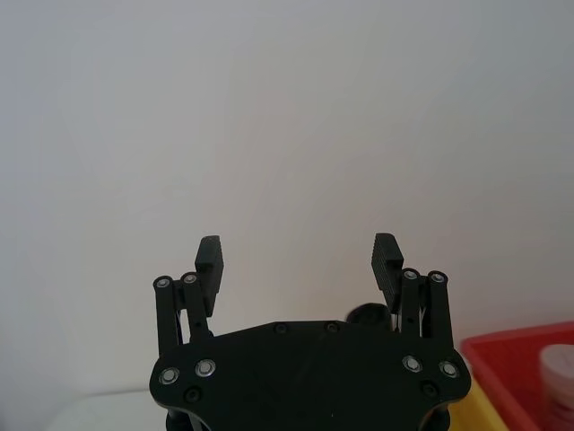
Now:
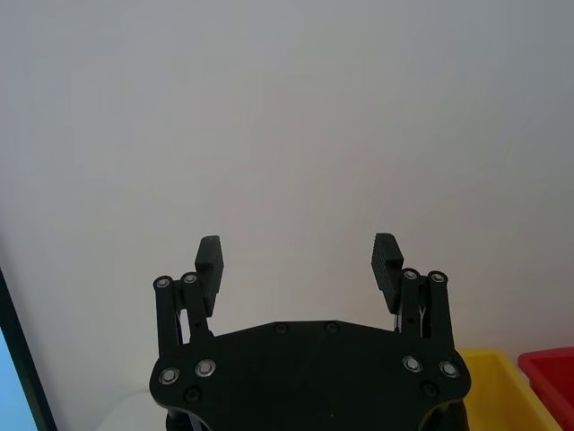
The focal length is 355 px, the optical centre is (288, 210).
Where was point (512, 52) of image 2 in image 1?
[458, 46]
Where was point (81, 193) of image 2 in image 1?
[13, 186]
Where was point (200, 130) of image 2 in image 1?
[143, 119]
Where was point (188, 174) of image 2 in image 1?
[132, 166]
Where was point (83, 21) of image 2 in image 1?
out of view
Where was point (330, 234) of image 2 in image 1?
[282, 227]
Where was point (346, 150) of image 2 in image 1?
[297, 141]
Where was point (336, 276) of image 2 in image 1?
[289, 269]
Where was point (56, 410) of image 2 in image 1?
out of view
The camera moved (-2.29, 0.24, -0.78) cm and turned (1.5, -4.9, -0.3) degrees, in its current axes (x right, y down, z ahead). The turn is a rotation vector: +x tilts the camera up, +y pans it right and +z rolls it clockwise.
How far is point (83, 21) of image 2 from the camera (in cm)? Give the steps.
In image 1: out of view, so can't triangulate
Estimated depth ≈ 38.0 cm
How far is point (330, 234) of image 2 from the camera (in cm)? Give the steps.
In image 1: (282, 227)
Lens distortion: small
With the camera's turn undone = (282, 227) rotated by (-1.5, 4.9, 0.3) degrees = (312, 236)
Shift in x = 312 - 330 = -18 px
Pixels from centre = 312 - 288 = 24 px
Depth = (focal length · move right - pixels from centre · move ahead) / shift = (355 · (-2.29) - 24 · (-0.78)) / (-18) = (-812.95 - (-18.72)) / (-18) = -794.23 / (-18) = 44.1 cm
